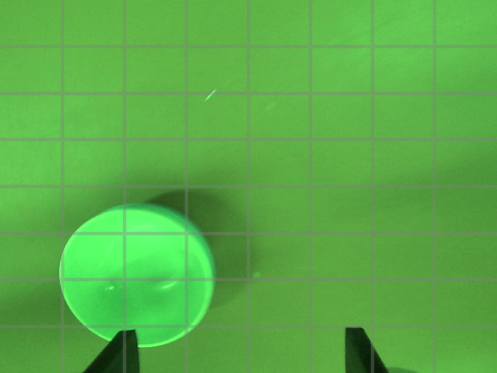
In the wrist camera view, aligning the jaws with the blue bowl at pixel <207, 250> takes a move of 4 cm left and 1 cm up.
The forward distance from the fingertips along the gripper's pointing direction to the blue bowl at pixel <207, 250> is 14 cm.
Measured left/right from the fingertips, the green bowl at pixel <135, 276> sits 11 cm left.
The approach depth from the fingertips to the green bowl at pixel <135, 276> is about 17 cm.
